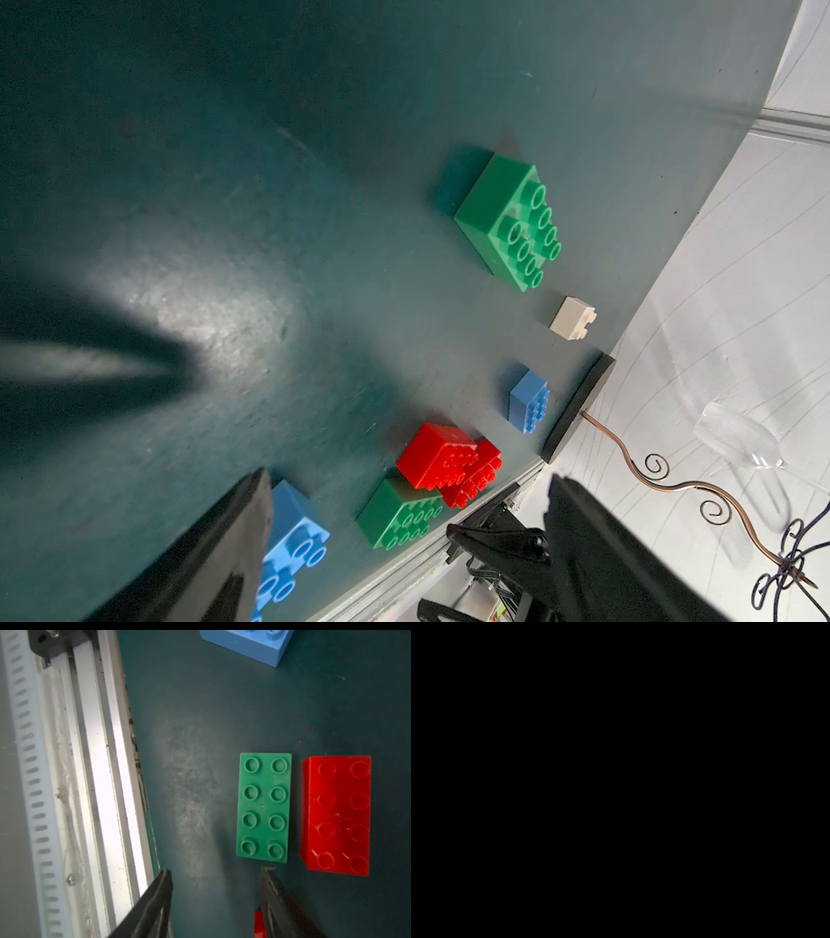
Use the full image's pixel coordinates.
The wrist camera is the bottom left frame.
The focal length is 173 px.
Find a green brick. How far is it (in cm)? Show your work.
Position in the image: (264, 807)
Edges: (237, 806), (289, 808)
Size in the image = sqrt((289 - 237)^2 + (808 - 806)^2) = 52 px
Actual size: about 3.2 cm
Depth = focal length * actual size / size in the image = 173 * 3.2 / 52 = 10.6 cm
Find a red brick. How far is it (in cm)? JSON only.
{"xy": [336, 814], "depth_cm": 9.6}
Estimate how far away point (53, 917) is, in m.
0.18
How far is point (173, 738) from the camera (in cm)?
14.8
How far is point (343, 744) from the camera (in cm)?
11.9
